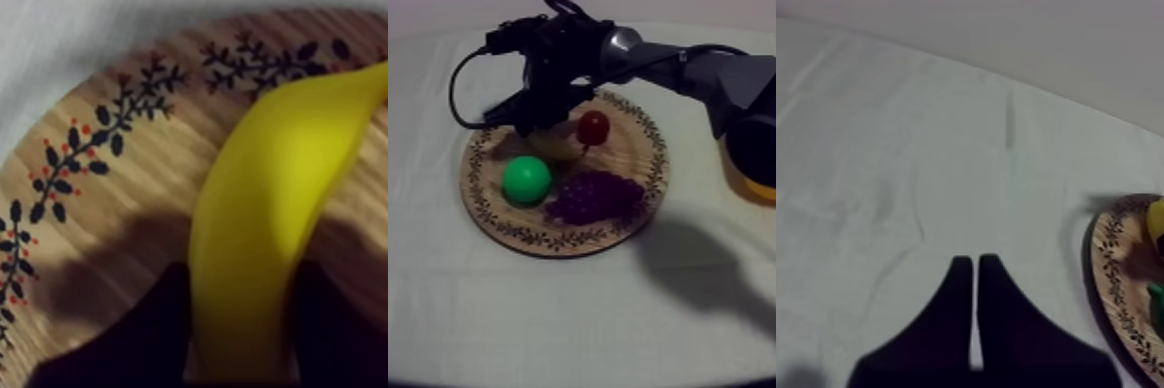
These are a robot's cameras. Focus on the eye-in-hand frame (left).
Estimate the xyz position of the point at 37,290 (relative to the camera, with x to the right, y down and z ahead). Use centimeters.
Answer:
(-6.2, 3.7, 16.0)

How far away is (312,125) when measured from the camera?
116 mm

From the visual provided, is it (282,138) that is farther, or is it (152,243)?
(152,243)

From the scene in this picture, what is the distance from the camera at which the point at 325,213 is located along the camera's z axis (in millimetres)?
135

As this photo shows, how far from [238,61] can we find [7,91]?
99 millimetres

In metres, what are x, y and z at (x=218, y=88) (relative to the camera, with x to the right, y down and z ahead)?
(0.007, -0.034, 0.137)

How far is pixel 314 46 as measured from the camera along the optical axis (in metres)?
0.127

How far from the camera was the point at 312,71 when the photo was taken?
129mm

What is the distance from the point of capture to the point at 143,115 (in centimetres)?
14.4

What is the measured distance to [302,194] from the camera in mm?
117

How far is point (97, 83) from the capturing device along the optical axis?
14.6cm

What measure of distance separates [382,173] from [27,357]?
15.3 centimetres

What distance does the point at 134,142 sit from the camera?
0.146 meters

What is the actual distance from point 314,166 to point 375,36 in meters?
0.048

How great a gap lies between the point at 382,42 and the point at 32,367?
17.7 centimetres

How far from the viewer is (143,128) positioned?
0.473 feet

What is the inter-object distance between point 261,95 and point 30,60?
0.318ft

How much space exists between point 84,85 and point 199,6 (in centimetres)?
4.9

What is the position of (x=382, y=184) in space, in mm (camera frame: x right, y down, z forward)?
(59, -3, 129)

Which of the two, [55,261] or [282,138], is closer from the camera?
[282,138]

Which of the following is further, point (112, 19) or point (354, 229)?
point (112, 19)
